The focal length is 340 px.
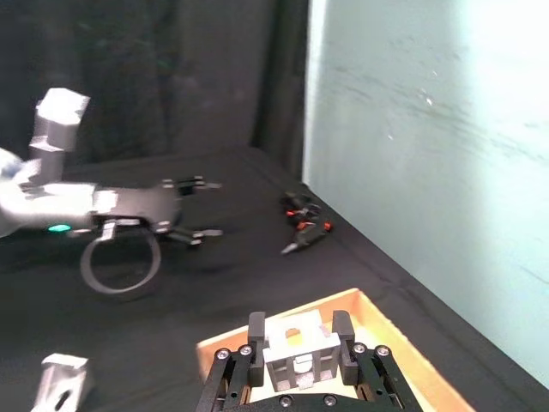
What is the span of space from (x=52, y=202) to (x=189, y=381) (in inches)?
9.49

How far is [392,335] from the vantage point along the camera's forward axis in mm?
378

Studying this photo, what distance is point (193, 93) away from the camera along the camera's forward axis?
898 millimetres

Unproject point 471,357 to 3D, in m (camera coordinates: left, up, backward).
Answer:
(-0.232, -0.177, -0.394)

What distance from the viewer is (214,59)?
0.886 metres

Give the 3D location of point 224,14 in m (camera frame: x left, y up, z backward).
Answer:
(0.125, 0.488, -0.849)

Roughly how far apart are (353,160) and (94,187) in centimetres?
76.4

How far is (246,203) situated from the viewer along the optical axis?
650mm

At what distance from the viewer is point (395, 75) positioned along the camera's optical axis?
807mm

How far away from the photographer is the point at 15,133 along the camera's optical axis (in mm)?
763

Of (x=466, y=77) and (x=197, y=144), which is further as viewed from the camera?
(x=197, y=144)

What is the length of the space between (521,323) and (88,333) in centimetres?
74.0

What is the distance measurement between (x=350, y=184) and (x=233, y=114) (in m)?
0.409

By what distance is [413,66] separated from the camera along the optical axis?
76.0 cm

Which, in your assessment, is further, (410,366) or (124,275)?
(124,275)

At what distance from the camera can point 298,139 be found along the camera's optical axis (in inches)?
44.16

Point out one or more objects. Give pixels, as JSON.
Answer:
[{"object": "angle iron", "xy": [294, 345]}]

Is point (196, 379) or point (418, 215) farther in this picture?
point (418, 215)
